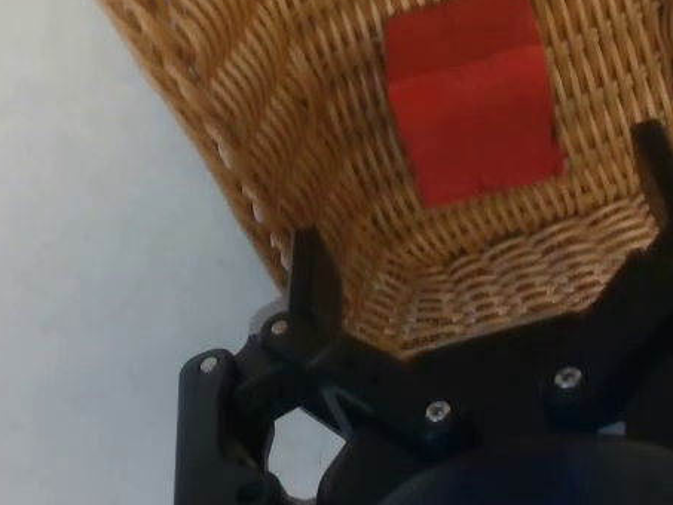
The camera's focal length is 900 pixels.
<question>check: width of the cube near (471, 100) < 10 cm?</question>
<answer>yes</answer>
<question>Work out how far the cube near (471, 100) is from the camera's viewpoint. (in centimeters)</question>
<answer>approximately 28.1 cm</answer>
